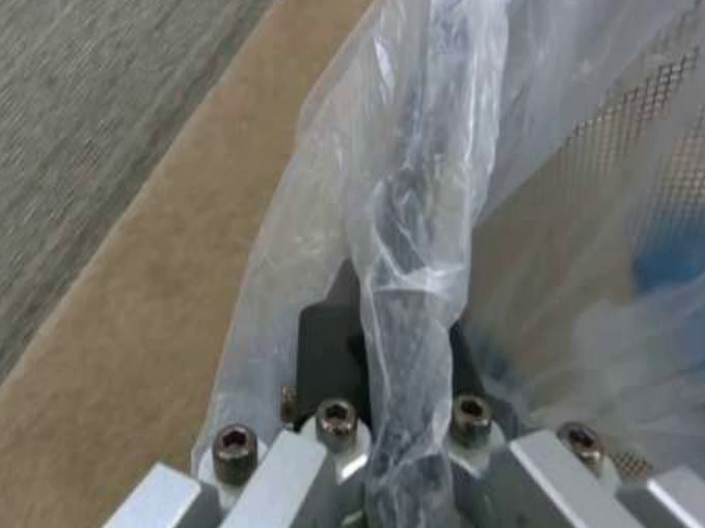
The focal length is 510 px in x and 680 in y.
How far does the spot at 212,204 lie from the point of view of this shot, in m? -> 0.445
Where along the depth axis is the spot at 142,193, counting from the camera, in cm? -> 43.9
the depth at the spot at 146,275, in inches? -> 16.3
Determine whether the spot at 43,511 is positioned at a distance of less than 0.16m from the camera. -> nope
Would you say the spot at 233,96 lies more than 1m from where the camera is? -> nope
